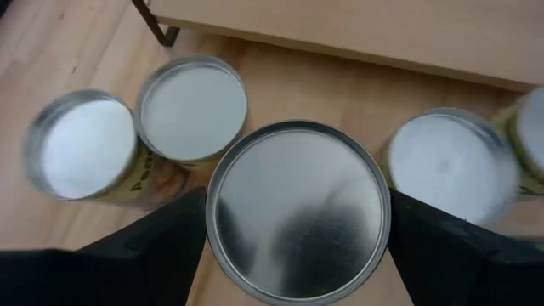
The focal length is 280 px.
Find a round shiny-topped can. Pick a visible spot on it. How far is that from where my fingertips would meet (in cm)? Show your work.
Where the fingertips would meet: pixel (299, 203), depth ~ 11.0 cm
Round shiny-topped can: pixel (299, 204), depth ~ 9.5 cm
Ahead = object depth - fingertip depth = 9.5 - 11.0 = -1.5 cm
Right of the fingertips ~ -0.1 cm
Down from the fingertips ~ -0.2 cm
Straight-line distance = sqrt(ahead**2 + right**2 + down**2) = sqrt((-1.5)**2 + (-0.1)**2 + (-0.2)**2) = 1.5 cm
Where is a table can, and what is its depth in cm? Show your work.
Location: (89, 161)
Edge pixels: (101, 200), (112, 96)
Apparent size = sqrt((112 - 101)**2 + (200 - 96)**2) = 105 px
Real size ~ 6.0 cm
Distance from the camera = focal length * real size / apparent size = 280 * 6.0 / 105 = 16.0 cm
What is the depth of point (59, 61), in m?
0.27
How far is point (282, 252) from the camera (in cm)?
9.1
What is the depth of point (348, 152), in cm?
9.9
